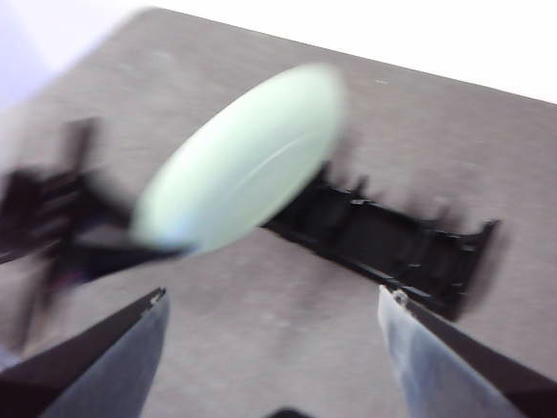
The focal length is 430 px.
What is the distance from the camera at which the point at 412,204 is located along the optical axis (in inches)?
25.68

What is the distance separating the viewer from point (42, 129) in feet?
2.816

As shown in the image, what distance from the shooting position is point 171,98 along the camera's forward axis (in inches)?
34.15

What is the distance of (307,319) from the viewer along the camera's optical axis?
1.859 ft

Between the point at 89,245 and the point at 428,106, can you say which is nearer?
the point at 89,245

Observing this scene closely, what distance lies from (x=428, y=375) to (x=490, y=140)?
69.4 cm

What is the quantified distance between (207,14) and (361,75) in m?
0.418

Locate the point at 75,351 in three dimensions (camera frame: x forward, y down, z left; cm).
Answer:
(8.8, 2.9, 4.1)

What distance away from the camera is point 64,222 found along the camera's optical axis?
1.193 feet

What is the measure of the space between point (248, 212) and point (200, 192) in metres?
0.053

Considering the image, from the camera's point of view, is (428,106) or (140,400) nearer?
(140,400)

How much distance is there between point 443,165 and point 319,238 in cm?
24.2

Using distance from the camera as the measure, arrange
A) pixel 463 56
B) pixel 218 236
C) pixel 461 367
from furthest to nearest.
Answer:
pixel 463 56 → pixel 218 236 → pixel 461 367

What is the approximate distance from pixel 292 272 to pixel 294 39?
55.5 centimetres

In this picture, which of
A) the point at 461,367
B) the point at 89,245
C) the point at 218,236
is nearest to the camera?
the point at 461,367

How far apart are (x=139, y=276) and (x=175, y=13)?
707 mm

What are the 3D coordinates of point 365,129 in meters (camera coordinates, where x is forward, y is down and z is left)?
(0.755, -0.138, -0.151)

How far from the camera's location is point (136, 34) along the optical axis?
3.336 feet

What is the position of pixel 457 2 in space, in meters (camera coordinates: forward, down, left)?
(0.690, -0.326, -0.282)

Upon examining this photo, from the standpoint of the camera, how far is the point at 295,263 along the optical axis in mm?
618

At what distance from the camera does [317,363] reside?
0.532 m

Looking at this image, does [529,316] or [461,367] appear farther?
[529,316]

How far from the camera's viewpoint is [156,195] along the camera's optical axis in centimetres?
38.2
